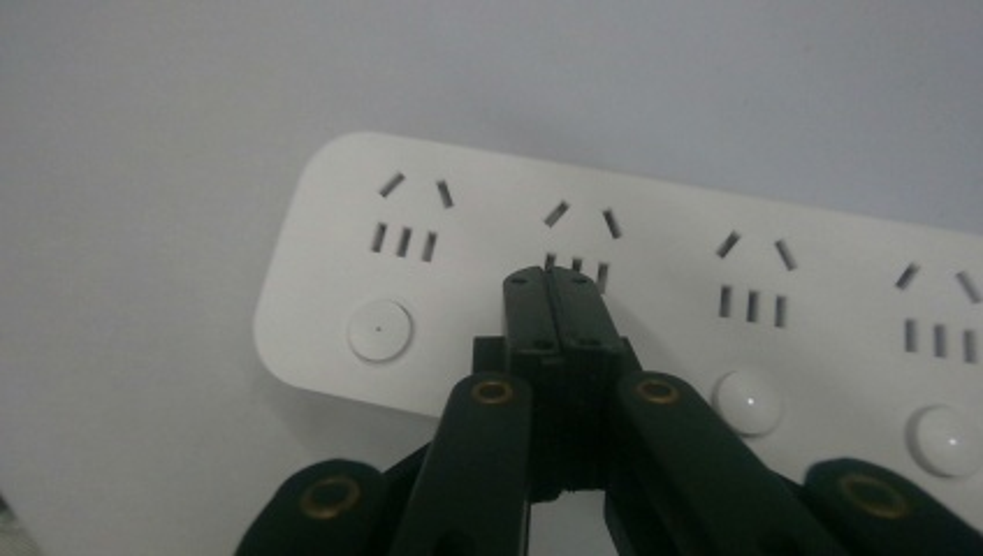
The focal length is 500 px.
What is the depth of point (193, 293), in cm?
15.2
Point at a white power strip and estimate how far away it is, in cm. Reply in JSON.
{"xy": [803, 306], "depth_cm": 11.6}
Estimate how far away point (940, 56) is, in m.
0.17
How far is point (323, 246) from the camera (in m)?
0.12
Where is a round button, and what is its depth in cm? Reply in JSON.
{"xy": [381, 325], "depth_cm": 11.5}
